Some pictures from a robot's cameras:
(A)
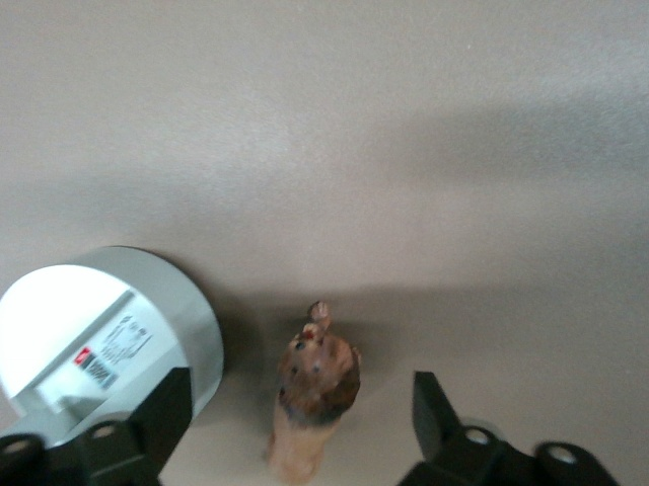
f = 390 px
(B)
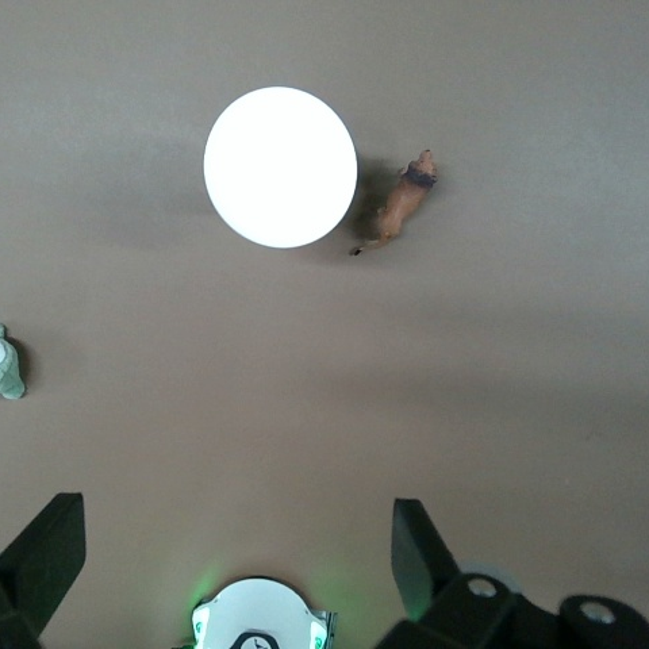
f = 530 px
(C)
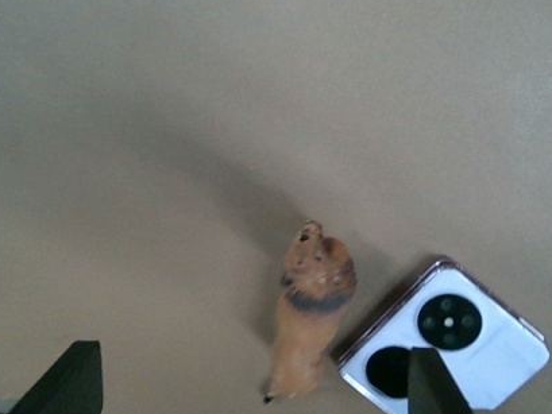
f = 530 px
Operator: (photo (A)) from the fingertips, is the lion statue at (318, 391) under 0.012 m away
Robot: no
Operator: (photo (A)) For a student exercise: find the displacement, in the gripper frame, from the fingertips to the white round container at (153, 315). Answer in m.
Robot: 0.074 m to the left; 0.027 m up; 0.028 m forward
